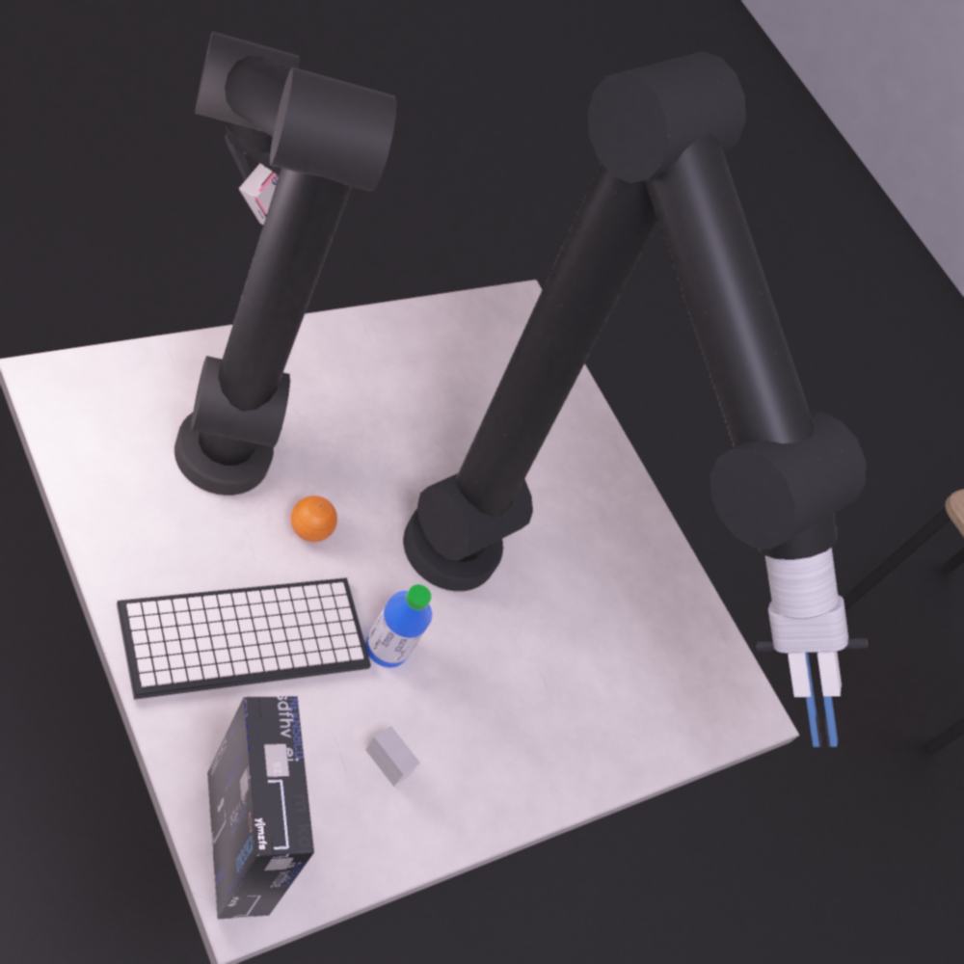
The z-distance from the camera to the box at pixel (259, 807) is 1.40 m.
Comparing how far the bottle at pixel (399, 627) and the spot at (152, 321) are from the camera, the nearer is the bottle at pixel (399, 627).
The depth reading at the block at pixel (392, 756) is 1.67 m.
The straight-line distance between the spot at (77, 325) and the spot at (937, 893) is 2.21 m.
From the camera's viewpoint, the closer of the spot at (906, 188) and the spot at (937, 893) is the spot at (937, 893).
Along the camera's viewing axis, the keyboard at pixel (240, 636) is 1.72 m out.
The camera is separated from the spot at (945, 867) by 2.97 m.
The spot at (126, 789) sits 2.46 m from the camera.
